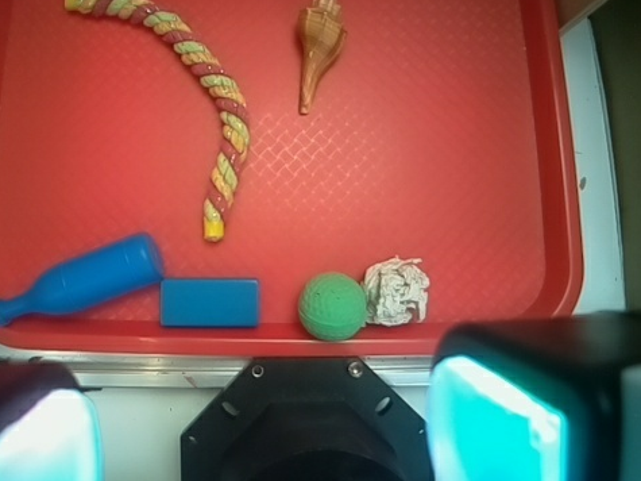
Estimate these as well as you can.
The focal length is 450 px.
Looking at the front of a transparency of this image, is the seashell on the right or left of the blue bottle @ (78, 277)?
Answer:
Right
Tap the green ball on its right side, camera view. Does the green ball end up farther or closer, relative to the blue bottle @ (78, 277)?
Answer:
Closer
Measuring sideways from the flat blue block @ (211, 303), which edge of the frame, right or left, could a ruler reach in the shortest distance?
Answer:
Left
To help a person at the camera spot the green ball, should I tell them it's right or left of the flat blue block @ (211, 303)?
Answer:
Right
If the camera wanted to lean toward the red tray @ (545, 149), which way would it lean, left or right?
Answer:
Right
